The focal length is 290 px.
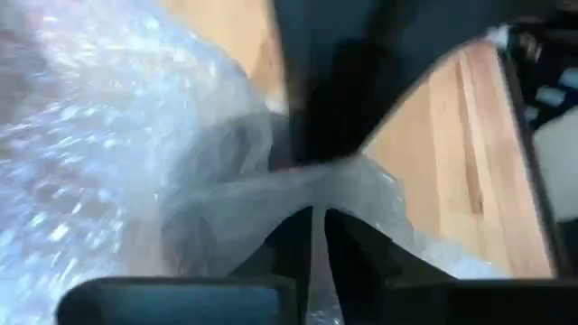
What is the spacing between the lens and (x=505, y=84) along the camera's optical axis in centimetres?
38.6

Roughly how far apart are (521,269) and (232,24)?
1.182 feet

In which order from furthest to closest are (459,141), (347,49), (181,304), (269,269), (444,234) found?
(459,141)
(444,234)
(347,49)
(269,269)
(181,304)

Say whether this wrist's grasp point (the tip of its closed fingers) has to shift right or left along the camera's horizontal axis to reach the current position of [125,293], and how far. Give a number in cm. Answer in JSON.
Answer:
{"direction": "left", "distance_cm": 3.0}

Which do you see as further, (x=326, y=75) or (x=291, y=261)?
(x=326, y=75)

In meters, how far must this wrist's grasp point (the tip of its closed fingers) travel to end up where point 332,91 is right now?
0.046

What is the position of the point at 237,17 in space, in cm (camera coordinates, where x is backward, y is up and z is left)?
(-31.0, 15.7, 5.8)

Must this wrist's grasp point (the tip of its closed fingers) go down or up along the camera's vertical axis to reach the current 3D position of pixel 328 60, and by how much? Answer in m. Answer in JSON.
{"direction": "up", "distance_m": 0.049}

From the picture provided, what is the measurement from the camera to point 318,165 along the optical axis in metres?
0.113

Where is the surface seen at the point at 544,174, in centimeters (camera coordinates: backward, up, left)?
(-31.8, -1.0, -27.8)

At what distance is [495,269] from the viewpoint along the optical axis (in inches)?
9.79

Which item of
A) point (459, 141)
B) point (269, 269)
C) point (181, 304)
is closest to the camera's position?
point (181, 304)

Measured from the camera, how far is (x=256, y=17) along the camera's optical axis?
318 mm

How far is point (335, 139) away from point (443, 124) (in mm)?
267

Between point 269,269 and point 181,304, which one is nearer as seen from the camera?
point 181,304

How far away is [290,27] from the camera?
0.076 metres

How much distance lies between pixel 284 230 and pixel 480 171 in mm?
296

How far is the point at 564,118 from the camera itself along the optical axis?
522 millimetres

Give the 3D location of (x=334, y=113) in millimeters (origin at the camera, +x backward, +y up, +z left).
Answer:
(-96, 17, -14)

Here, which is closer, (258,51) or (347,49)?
(347,49)

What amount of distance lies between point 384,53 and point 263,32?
0.843 feet

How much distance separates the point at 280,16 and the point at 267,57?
0.233 metres

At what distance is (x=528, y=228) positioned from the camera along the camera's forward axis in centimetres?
28.1

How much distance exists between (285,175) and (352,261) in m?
0.053

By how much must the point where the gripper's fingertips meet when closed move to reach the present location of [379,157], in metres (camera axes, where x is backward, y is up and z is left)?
(-0.165, 0.027, -0.072)

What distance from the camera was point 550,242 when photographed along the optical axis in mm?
275

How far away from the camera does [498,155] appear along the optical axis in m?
0.319
